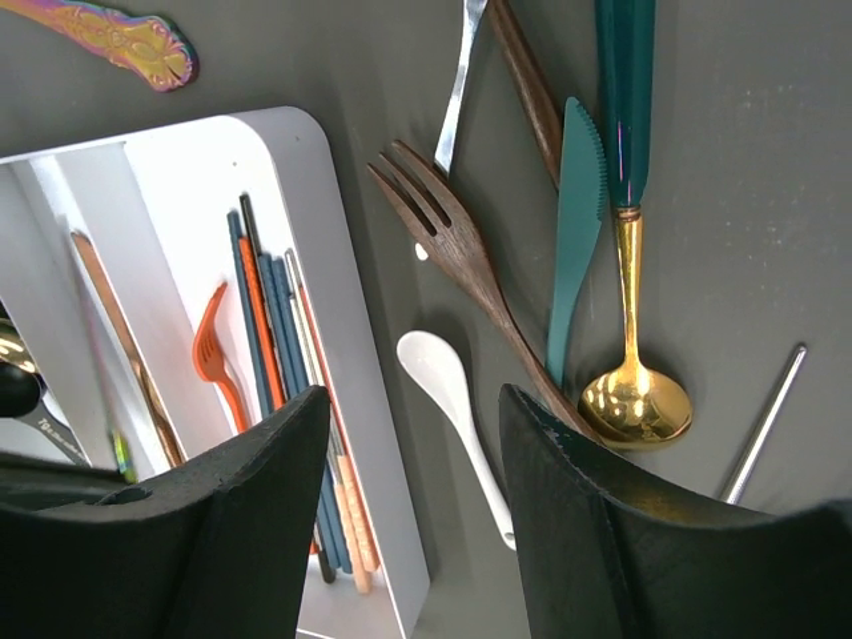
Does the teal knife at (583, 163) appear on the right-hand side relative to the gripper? Yes
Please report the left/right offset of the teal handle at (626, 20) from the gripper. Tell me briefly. 2.3 inches right or so.
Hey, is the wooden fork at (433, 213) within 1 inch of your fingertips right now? No
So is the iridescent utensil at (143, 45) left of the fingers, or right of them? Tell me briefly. The iridescent utensil at (143, 45)? left.
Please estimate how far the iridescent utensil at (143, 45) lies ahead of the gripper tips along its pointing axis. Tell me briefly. About 5.2 inches along the axis.
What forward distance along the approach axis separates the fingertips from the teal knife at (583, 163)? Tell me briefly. Estimated 2.3 inches.
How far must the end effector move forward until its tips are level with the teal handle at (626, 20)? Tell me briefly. 2.8 inches or so.
